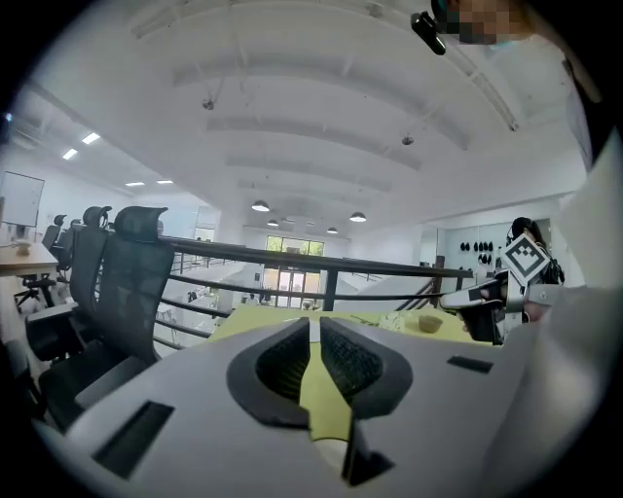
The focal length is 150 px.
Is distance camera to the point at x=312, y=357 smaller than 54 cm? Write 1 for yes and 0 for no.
1
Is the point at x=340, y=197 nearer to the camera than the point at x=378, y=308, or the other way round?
point at x=378, y=308
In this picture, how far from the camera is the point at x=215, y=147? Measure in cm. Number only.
309
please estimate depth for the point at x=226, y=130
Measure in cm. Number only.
263
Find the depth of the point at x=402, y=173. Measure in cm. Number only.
360
